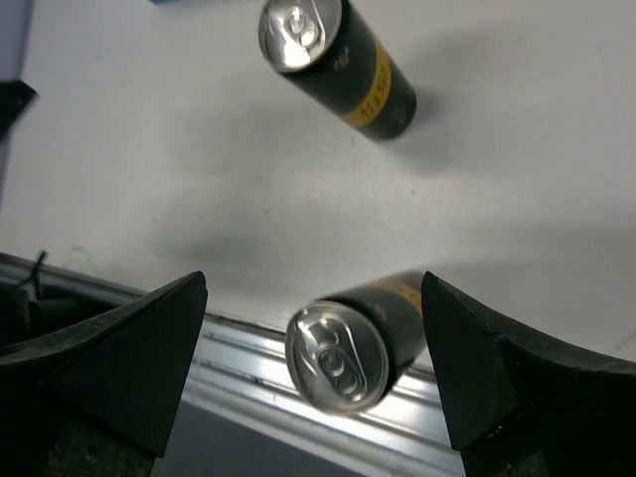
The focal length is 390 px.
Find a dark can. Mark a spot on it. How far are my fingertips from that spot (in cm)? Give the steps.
Where the fingertips would meet: pixel (312, 285), depth ≈ 14.9 cm
Dark can: pixel (319, 44), depth ≈ 20.8 cm
Ahead = object depth - fingertip depth = 20.8 - 14.9 = 5.9 cm
Right of the fingertips ≈ 0.2 cm
Down from the fingertips ≈ -12.2 cm
Distance = sqrt(ahead^2 + right^2 + down^2) = sqrt(5.9^2 + 0.2^2 + (-12.2)^2) = 13.6 cm
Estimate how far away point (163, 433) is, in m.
0.114
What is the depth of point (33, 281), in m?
0.597
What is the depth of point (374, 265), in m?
0.336
